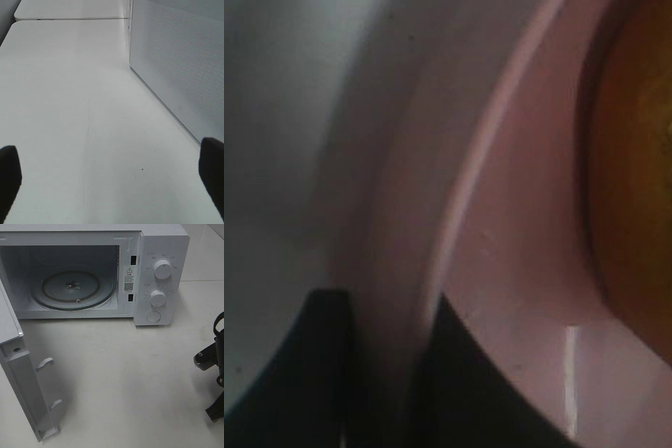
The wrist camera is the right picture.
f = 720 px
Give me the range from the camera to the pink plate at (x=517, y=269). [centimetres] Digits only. 14.6
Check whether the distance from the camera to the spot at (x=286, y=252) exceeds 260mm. no
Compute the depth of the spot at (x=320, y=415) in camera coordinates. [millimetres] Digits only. 81
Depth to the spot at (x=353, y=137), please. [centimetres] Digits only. 14.3
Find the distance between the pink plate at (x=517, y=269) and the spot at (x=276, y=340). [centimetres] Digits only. 5.0
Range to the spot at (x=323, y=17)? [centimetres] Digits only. 13.2
